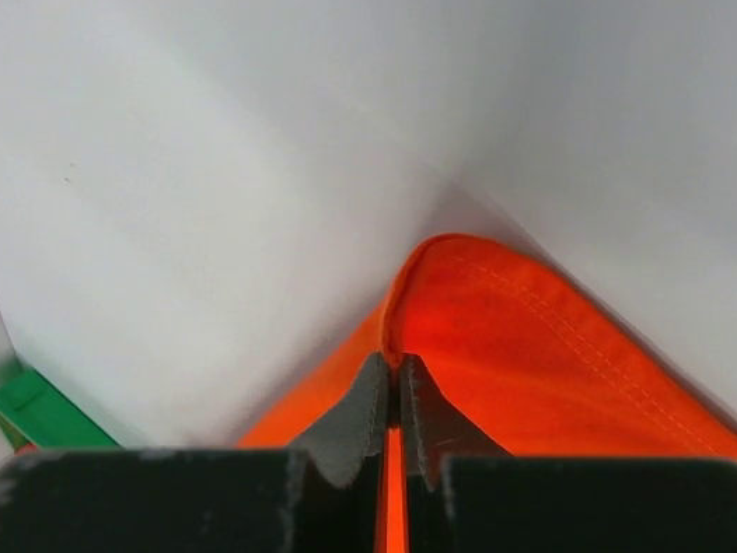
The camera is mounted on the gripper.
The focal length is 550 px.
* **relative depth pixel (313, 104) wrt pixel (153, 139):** -6.9 centimetres.
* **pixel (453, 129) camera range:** 16.3 centimetres.
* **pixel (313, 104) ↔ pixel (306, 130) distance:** 1.2 centimetres.
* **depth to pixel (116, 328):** 44.3 centimetres.
